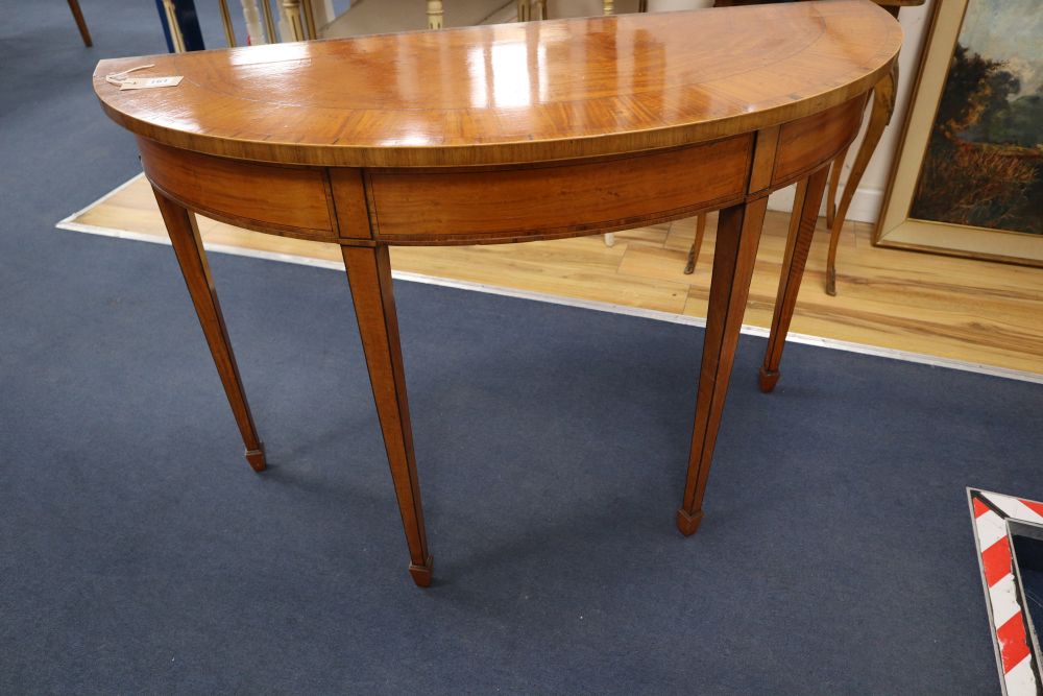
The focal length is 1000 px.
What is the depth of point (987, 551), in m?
1.868
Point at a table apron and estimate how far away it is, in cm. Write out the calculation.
Position in the image: (498, 189)
Opposite edges: (159, 189), (857, 132)
Size in pixels = √((857 − 159)² + (189 − 132)²) = 700 px
Actual size ≈ 97.5 cm
Depth = focal length × actual size / size in pixels = 1000 × 97.5 / 700 = 139.3 cm
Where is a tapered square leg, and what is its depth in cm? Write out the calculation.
Position in the image: (389, 390)
Opposite edges: (364, 249), (423, 584)
Size in pixels = √((423 − 364)² + (584 − 249)²) = 340 px
Actual size ≈ 52.9 cm
Depth = focal length × actual size / size in pixels = 1000 × 52.9 / 340 = 155.6 cm
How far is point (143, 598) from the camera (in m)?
1.834
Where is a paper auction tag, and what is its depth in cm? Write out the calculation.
Position in the image: (149, 82)
Opposite edges: (120, 85), (182, 78)
Size in pixels = √((182 − 120)² + (85 − 78)²) = 62 px
Actual size ≈ 9.8 cm
Depth = focal length × actual size / size in pixels = 1000 × 9.8 / 62 = 158.1 cm
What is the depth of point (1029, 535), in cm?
190.9
